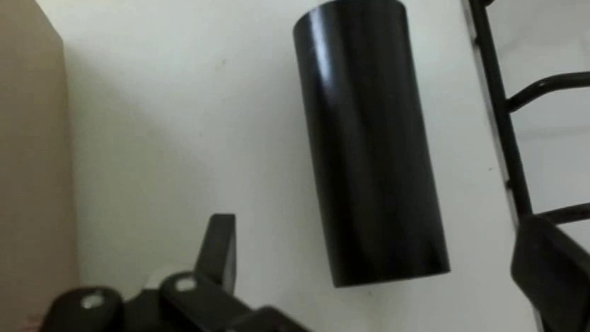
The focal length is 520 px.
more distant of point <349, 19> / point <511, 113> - point <511, 113>
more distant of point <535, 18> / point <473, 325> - point <535, 18>
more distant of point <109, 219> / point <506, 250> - point <506, 250>
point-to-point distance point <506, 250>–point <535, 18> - 138 millimetres
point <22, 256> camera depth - 126 millimetres
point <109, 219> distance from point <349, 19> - 108 millimetres
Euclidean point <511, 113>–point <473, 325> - 112 millimetres
